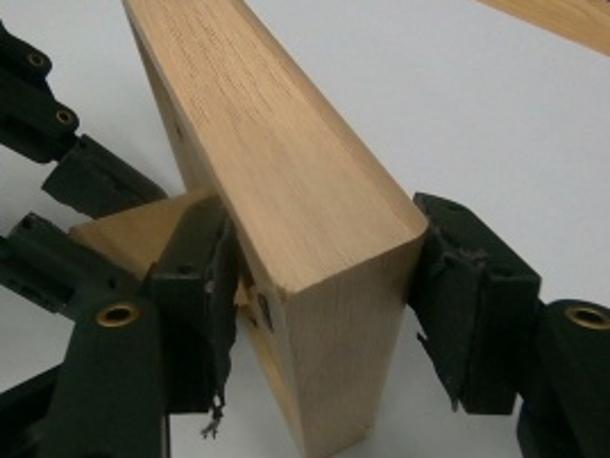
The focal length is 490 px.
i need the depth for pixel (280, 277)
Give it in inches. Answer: 2.9 in
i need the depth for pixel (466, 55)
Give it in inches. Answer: 12.0 in
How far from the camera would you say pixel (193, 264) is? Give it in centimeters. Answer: 7.2 cm
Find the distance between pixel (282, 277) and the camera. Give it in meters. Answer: 0.073 m
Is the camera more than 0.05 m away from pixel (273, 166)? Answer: Yes
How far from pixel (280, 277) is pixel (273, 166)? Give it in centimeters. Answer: 2.3 cm
